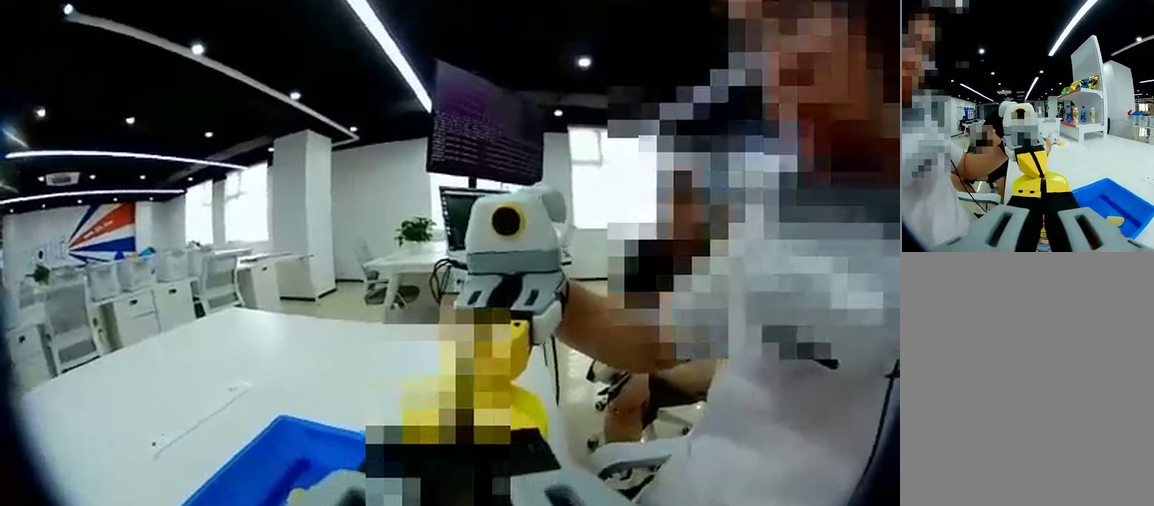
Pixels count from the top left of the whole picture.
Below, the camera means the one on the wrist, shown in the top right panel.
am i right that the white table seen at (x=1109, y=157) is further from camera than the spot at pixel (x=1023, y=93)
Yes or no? no
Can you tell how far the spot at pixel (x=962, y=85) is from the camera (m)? 4.580 metres
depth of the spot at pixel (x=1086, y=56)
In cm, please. 112.2 centimetres
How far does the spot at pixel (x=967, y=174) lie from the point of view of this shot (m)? 0.354 metres
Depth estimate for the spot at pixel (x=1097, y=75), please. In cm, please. 98.7 centimetres
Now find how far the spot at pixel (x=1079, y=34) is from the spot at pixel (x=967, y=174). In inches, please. 114.6 inches
